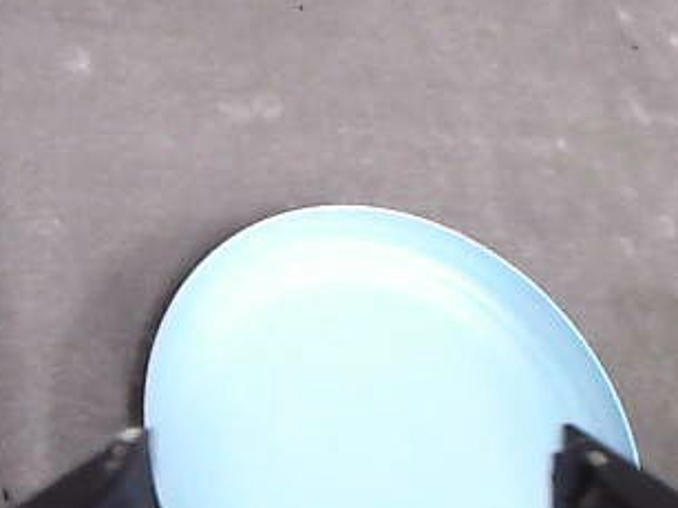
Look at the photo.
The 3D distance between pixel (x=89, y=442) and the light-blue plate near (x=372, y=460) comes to 10.6 centimeters.
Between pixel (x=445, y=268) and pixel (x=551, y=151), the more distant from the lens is pixel (x=551, y=151).
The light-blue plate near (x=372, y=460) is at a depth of 38.6 centimeters.
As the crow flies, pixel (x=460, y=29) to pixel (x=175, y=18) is 17.1 centimeters.
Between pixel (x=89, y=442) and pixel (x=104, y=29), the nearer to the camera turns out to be pixel (x=89, y=442).
